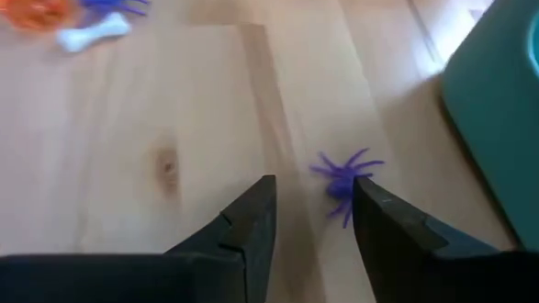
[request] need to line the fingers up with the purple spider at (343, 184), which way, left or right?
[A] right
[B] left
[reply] [A] right
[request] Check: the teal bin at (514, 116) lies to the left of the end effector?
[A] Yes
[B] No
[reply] [B] No
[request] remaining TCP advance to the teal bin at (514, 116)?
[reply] 0.005 m
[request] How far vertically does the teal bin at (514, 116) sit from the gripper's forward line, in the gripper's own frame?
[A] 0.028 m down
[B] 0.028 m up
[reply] [B] 0.028 m up
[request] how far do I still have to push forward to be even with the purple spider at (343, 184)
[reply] 0.010 m
